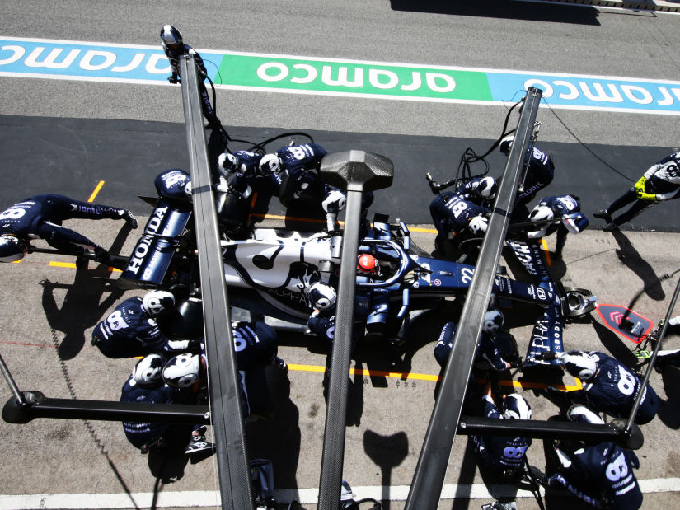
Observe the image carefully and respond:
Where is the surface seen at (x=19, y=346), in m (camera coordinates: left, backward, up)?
(4.79, -6.33, -1.37)

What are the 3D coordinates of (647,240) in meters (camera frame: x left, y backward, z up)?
(-6.02, -7.84, 0.27)

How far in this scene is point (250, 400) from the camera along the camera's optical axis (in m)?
5.11

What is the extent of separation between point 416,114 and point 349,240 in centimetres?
835

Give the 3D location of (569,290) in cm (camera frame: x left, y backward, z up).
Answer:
(-377, -661, -58)

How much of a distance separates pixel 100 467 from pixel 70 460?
414mm

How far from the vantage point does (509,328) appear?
6.61 meters

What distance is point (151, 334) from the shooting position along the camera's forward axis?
17.6 ft

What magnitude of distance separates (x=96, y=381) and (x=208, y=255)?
14.9ft

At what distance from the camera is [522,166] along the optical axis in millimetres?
3983

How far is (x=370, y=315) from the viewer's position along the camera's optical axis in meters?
5.63

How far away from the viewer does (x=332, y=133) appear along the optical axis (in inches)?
380

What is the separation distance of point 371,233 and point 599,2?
14499 mm

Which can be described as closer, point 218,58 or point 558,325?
point 558,325

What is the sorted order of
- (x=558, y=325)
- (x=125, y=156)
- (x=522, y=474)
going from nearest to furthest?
1. (x=522, y=474)
2. (x=558, y=325)
3. (x=125, y=156)

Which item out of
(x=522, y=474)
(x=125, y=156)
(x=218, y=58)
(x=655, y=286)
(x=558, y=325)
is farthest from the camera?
(x=218, y=58)

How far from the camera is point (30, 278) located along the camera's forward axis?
23.1ft

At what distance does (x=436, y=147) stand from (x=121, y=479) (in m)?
8.36

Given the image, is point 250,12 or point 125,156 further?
point 250,12

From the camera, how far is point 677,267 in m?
7.50

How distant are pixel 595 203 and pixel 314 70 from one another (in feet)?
25.4

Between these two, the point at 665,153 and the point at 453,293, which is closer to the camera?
the point at 453,293

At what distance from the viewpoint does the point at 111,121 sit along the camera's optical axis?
377 inches
